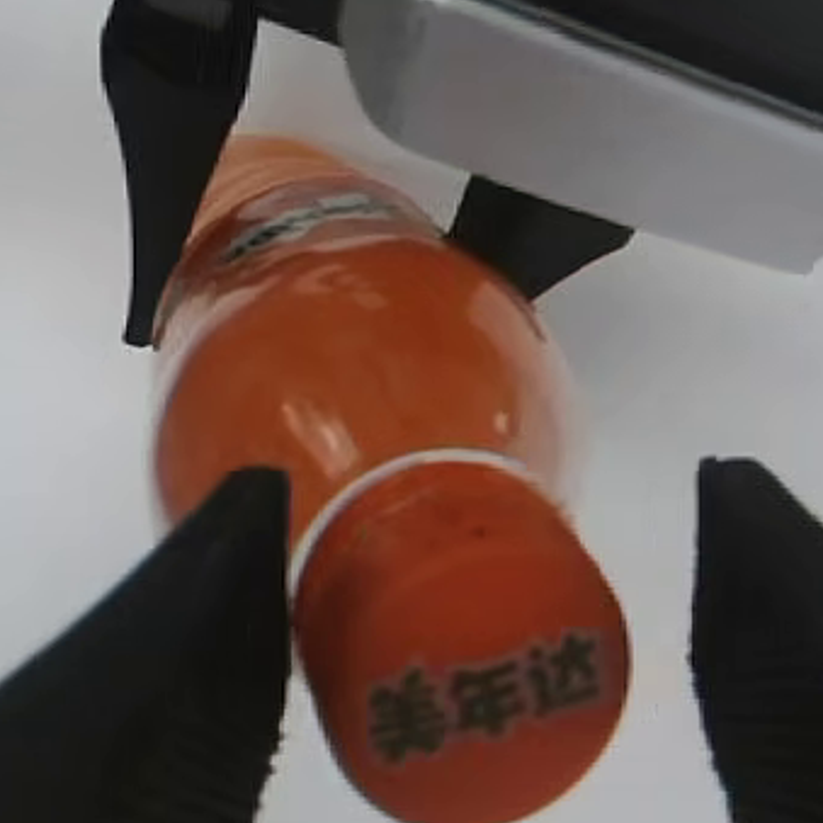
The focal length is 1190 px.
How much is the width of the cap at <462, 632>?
About 28 millimetres, judging by the image.
